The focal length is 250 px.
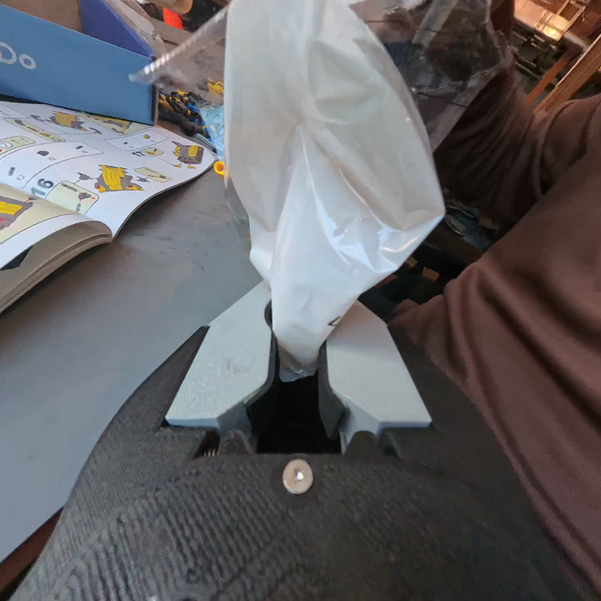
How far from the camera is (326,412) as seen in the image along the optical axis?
0.077 m

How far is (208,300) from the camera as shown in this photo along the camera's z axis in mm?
156

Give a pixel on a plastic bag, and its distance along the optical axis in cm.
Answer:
[325, 162], 6.4 cm

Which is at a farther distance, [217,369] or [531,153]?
[531,153]

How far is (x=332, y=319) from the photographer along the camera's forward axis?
0.079 metres

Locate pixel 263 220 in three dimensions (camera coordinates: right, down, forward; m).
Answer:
(-0.012, -0.026, 0.081)

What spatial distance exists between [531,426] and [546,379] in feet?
0.113

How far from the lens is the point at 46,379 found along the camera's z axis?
10.0 cm

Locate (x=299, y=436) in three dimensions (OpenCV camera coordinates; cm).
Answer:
(-0.1, 7.0, 12.9)

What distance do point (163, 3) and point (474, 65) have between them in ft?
2.284

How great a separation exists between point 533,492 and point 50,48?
1.464ft

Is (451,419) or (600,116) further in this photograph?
(600,116)

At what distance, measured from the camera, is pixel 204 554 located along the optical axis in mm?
41

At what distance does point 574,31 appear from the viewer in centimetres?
397.8

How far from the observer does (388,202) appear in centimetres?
6.1

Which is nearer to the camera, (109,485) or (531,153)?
(109,485)

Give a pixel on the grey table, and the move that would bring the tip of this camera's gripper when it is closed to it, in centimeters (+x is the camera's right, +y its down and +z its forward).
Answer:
(130,309), offset (-8.9, 1.9, -2.1)

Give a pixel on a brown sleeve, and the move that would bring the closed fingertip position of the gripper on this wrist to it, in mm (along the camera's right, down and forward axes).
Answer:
(520, 357), offset (164, 58, 36)

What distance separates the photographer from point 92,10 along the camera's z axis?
29.2cm

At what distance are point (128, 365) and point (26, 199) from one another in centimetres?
9.3
